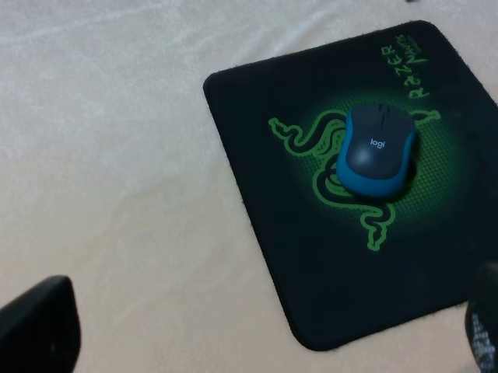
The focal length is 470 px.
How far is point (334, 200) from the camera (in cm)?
38.6
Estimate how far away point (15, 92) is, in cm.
45.7
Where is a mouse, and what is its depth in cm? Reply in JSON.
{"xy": [376, 149], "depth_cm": 36.8}
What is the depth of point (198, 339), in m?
0.336
